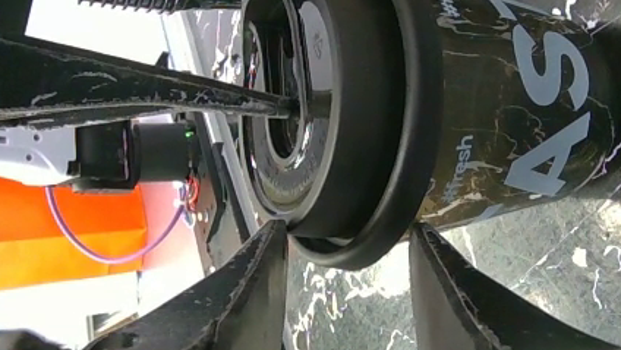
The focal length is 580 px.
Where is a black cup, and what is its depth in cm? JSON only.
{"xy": [459, 106], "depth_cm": 13.3}
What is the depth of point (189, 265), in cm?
68.1
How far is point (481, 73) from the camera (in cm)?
13.6
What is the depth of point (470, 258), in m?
0.251
